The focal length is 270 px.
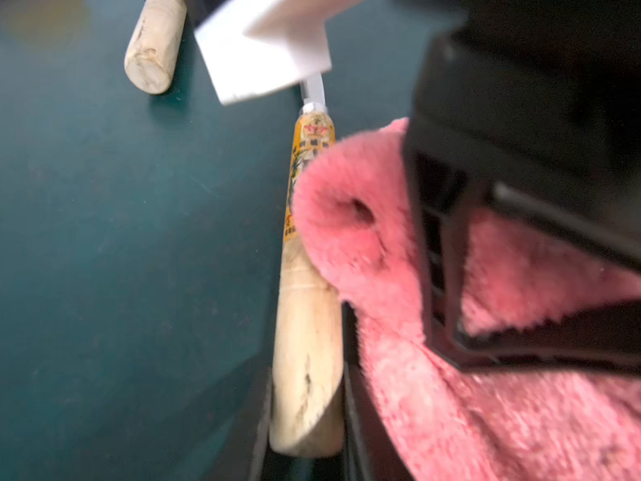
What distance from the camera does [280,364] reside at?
75 mm

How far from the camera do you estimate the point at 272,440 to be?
0.216 feet

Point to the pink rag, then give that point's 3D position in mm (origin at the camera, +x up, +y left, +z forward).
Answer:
(508, 415), at (-45, -52, 79)

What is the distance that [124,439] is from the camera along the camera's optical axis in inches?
3.32

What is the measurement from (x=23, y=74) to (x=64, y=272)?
0.129m

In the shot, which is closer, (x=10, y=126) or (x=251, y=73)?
(x=251, y=73)

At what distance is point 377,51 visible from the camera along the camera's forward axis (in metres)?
0.182

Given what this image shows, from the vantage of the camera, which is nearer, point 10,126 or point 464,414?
point 464,414

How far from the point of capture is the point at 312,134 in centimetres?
11.1

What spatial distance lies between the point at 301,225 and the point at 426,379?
0.189 ft

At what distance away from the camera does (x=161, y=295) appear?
10.4cm

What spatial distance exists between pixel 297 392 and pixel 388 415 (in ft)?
0.101

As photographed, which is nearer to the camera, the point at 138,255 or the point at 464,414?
the point at 464,414

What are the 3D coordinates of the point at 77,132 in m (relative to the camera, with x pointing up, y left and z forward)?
(0.052, 0.126, 0.131)

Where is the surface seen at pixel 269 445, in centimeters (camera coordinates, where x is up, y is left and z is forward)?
(-5.0, 1.4, 7.1)

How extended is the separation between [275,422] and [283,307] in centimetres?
2.8

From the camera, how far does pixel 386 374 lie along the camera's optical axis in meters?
0.085

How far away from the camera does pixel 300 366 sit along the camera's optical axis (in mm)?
73
